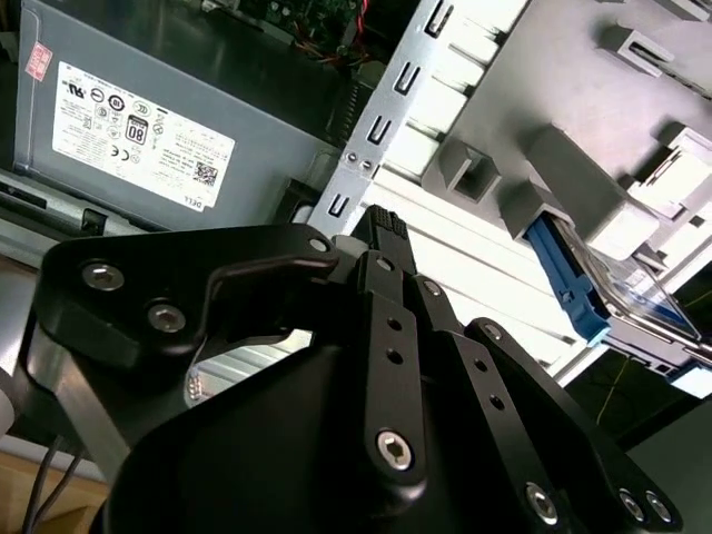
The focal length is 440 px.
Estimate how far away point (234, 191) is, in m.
0.210
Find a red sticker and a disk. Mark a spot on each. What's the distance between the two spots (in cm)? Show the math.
Red sticker: at (39, 58), depth ≈ 18.1 cm
Disk: at (570, 275), depth ≈ 27.6 cm
Difference across the image ≈ 28.3 cm
Depth difference = 27.6 − 18.1 = 9.5 cm
Straight-line distance = √(difference across the image² + depth difference²) = √(28.3² + 9.5²) = 29.9 cm
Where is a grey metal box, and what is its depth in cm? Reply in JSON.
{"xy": [278, 101], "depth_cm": 20.6}
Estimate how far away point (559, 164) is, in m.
0.296
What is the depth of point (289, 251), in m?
0.105
